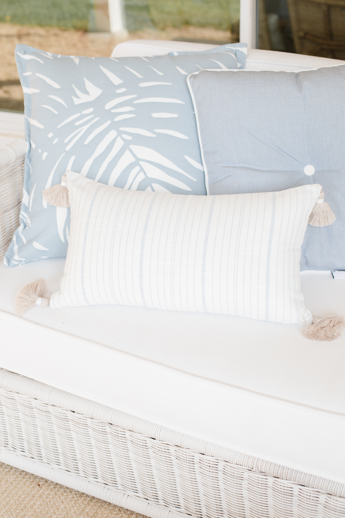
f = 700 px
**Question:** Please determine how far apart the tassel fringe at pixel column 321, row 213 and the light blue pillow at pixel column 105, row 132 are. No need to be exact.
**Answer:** ~0.5 m

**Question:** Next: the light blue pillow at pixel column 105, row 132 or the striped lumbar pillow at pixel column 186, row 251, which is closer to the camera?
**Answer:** The striped lumbar pillow

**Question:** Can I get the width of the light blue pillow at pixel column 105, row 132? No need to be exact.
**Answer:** ~0.5 m

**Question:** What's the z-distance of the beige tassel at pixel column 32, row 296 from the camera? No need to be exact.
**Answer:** ~1.5 m

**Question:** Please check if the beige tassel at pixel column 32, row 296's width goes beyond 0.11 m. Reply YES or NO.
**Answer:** NO

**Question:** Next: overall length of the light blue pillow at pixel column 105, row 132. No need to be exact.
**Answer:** ~0.7 m

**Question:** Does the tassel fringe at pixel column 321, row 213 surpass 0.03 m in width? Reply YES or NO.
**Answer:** YES

